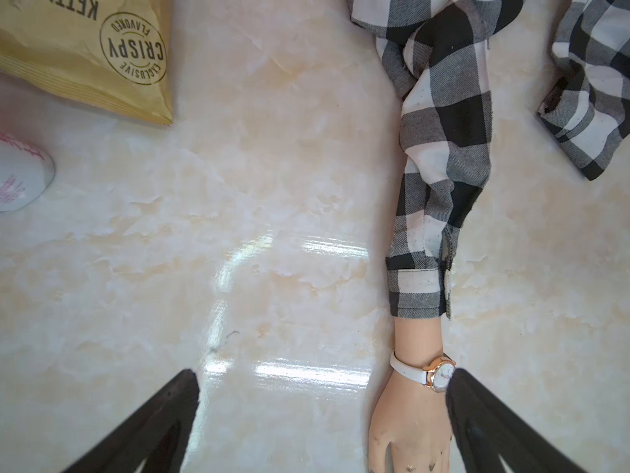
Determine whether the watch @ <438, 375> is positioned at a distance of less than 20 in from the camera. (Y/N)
Y
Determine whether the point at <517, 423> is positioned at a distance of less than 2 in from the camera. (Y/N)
N
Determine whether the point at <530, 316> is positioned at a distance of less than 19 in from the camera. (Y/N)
Y
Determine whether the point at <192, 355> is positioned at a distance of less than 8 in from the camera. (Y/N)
N
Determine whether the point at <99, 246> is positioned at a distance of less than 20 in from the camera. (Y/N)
Y
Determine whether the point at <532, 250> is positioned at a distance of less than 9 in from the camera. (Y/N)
N
